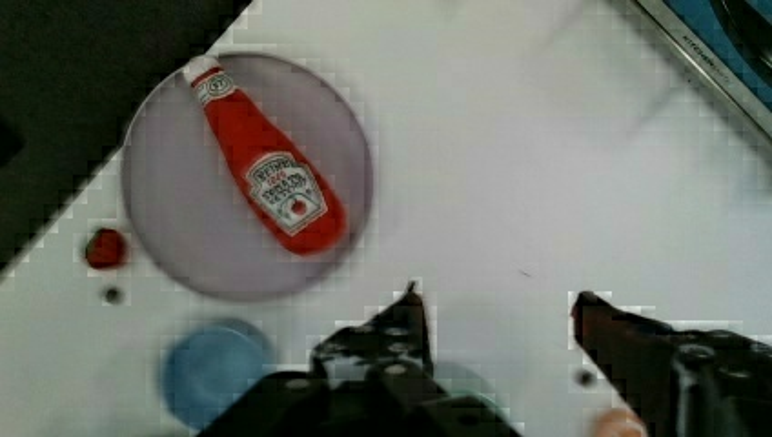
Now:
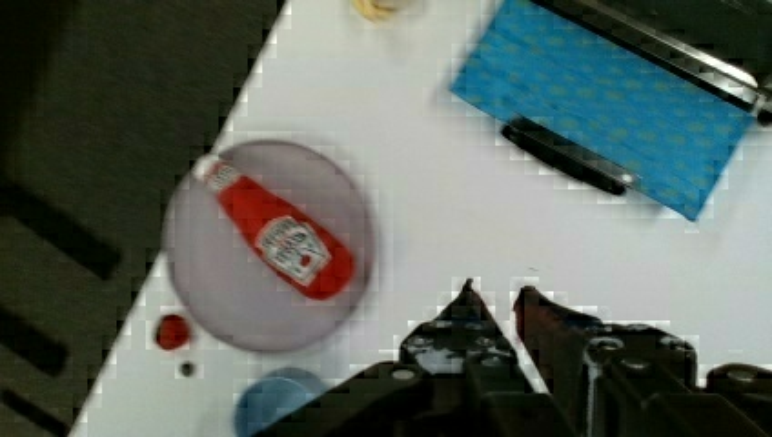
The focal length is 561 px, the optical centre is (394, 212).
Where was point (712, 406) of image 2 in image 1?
on the gripper
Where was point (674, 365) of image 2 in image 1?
on the gripper
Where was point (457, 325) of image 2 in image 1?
on the gripper
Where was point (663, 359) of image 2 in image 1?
on the gripper
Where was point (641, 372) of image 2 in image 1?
on the gripper
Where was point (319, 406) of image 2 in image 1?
on the gripper
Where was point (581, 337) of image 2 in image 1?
on the gripper
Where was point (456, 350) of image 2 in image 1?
on the gripper
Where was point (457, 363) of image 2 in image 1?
on the gripper
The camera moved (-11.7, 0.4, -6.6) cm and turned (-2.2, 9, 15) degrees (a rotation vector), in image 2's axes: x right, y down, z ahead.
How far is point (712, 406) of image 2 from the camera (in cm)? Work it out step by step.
In image 1: it moves with the camera, so can't triangulate
Depth by eye ≈ 8.4 cm
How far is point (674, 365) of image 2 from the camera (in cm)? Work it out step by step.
In image 1: it moves with the camera, so can't triangulate
Depth by eye ≈ 11.0 cm
